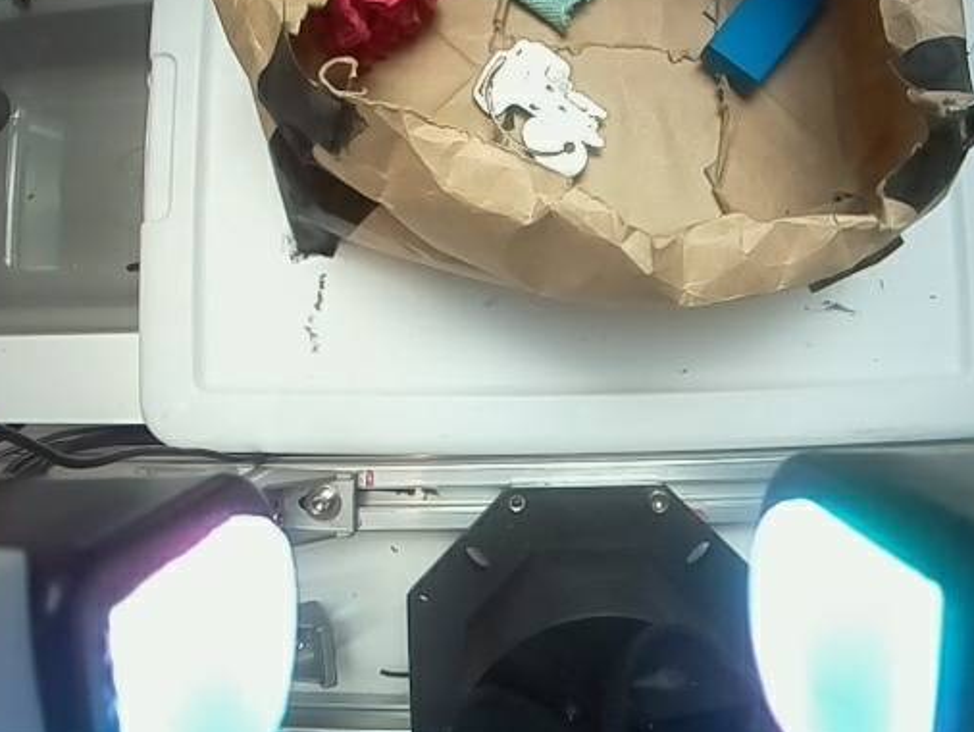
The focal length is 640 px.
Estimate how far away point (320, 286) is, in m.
0.288
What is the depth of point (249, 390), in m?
0.284
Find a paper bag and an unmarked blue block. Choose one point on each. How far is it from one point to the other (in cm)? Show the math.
Paper bag: pixel (715, 197), depth ≈ 29.2 cm
Unmarked blue block: pixel (753, 39), depth ≈ 27.9 cm
Gap across the image ≈ 7.1 cm
Depth gap = 29.2 − 27.9 = 1.3 cm
Distance = √(gap across the image² + depth gap²) = √(7.1² + 1.3²) = 7.2 cm
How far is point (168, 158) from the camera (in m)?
0.291
